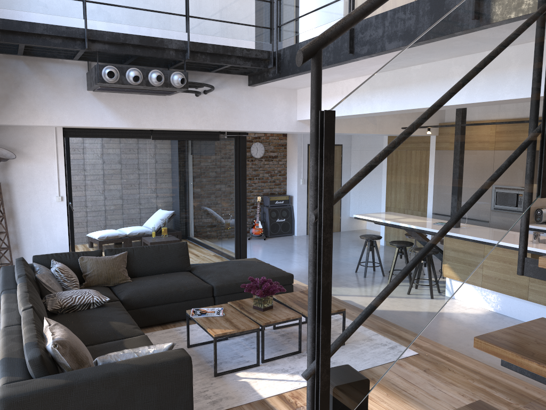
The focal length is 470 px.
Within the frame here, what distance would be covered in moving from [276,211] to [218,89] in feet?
15.9

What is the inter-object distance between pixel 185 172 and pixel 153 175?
469 mm

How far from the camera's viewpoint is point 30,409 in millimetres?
2368

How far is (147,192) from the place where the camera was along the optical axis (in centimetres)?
701

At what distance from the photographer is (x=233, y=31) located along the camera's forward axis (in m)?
5.59

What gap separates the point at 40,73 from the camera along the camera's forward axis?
17.4 feet

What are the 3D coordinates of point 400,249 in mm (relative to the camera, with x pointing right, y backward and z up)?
(309, -1151, -91)

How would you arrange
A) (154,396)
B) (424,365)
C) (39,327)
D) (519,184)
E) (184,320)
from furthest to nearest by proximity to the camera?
(184,320) → (424,365) → (39,327) → (154,396) → (519,184)

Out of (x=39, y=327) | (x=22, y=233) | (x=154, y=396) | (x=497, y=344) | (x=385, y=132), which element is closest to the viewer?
(x=385, y=132)

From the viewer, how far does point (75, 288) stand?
457 cm

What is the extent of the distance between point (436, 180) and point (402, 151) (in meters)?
0.14

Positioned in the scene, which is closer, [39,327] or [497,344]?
[497,344]

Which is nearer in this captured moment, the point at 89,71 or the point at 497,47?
the point at 497,47

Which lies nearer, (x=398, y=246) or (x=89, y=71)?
(x=398, y=246)

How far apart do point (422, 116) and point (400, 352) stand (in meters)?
0.59

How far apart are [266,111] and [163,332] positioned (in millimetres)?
3517

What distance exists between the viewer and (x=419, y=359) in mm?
4065

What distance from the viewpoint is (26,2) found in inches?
178

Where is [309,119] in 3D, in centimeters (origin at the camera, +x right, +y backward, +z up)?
(52, -678, 133)

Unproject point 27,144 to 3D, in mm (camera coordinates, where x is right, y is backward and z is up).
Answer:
(-2940, -5673, 813)

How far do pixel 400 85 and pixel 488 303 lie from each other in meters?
5.60

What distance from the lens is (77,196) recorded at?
268 inches

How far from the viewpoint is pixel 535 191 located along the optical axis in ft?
4.59
